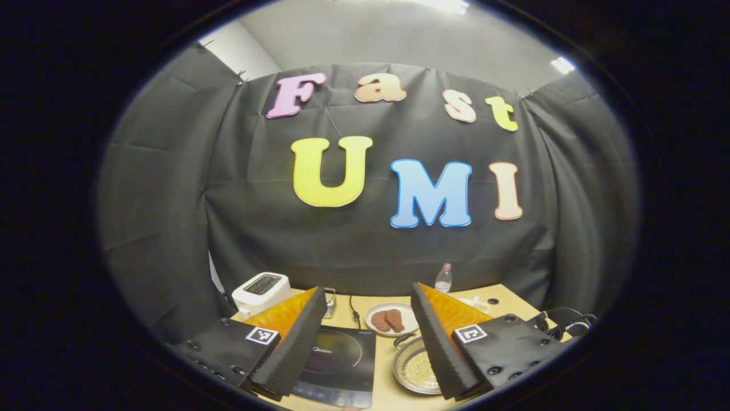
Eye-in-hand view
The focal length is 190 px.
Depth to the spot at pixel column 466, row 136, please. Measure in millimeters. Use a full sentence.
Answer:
The range from the camera to the spot at pixel column 466, row 136 is 697 mm.
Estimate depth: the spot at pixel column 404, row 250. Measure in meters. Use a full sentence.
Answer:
From the viewpoint of this photo, the spot at pixel column 404, row 250 is 0.725 m away.
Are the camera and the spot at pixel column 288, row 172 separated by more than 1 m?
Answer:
no
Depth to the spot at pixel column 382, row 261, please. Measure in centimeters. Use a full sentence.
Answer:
In this image, the depth of the spot at pixel column 382, row 261 is roughly 73.1 cm.
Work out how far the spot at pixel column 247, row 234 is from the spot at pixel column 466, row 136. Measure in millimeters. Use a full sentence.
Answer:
The spot at pixel column 247, row 234 and the spot at pixel column 466, row 136 sit about 1167 mm from each other.
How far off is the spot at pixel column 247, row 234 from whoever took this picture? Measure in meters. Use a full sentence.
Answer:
Looking through the camera, the spot at pixel column 247, row 234 is about 0.739 m away.
